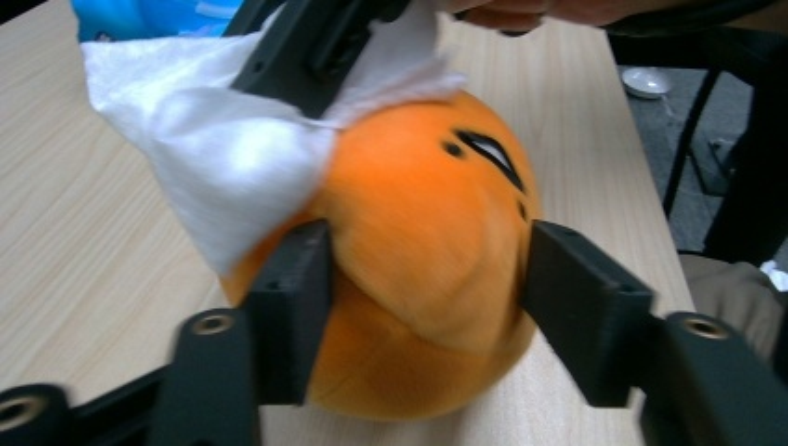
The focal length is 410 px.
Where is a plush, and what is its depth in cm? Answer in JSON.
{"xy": [424, 199], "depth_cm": 9.1}
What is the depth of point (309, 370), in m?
0.07
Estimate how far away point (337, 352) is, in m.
0.09
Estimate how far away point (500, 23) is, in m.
0.17
